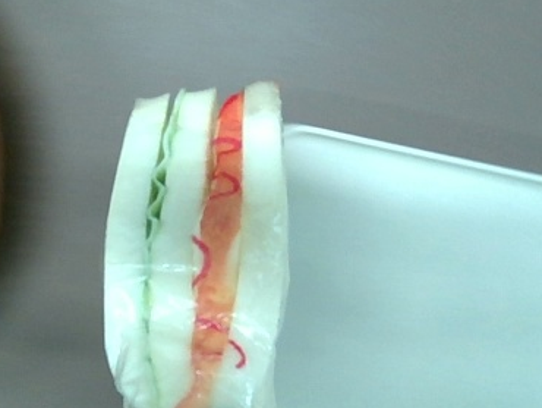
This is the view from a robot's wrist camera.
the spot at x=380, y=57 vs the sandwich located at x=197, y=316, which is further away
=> The spot at x=380, y=57 lies farther out.
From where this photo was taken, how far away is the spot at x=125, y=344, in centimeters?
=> That's 13.2 cm.
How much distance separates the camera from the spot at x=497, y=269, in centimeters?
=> It's 32.9 cm away.
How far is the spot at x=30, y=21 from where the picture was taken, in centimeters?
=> I'd say 30.3 cm.
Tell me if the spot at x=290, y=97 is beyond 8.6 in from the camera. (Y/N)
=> Y.
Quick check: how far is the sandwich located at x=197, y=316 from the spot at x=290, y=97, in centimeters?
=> Approximately 20.0 cm.
